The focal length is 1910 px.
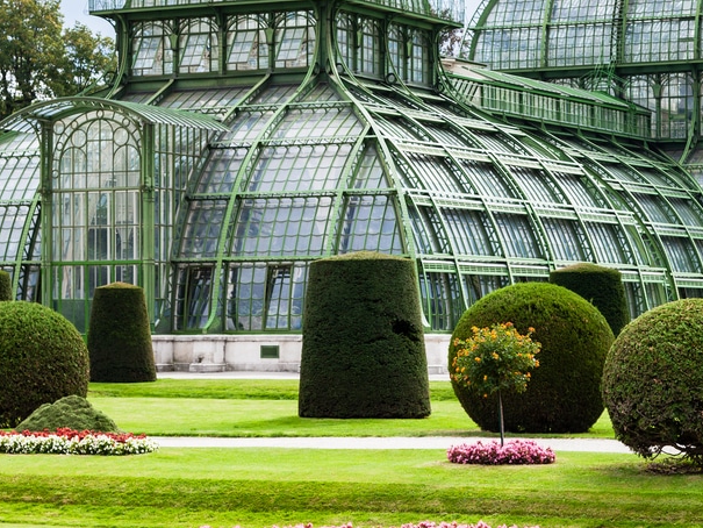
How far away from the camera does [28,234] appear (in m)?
66.3

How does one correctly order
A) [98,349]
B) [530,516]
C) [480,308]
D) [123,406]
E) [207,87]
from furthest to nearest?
1. [207,87]
2. [98,349]
3. [123,406]
4. [480,308]
5. [530,516]

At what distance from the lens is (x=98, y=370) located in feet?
181

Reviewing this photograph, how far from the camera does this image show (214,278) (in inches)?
2479

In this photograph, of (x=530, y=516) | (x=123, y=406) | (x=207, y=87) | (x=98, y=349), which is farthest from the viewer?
(x=207, y=87)

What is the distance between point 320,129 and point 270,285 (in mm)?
6486

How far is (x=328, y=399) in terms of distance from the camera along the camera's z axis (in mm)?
42455

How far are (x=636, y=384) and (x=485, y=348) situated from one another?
6366mm

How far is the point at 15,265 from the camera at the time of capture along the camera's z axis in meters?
66.2

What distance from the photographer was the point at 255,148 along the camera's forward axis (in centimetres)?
6533

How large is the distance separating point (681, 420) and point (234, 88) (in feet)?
145

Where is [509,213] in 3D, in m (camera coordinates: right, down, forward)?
(5.53, -1.77, 66.65)

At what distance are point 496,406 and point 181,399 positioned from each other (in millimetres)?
14526

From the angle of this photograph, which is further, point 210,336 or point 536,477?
point 210,336

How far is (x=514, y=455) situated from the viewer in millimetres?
31927

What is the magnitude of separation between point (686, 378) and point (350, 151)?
35750 millimetres

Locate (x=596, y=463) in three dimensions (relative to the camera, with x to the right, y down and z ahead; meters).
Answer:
(4.03, 3.27, 31.42)

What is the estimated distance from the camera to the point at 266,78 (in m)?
70.2

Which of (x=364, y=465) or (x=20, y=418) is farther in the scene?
(x=20, y=418)

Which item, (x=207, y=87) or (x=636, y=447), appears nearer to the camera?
(x=636, y=447)

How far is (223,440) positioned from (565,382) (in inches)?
270

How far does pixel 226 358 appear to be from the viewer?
6059 centimetres

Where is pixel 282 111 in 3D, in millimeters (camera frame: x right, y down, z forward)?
(-2420, -5391, 67138)
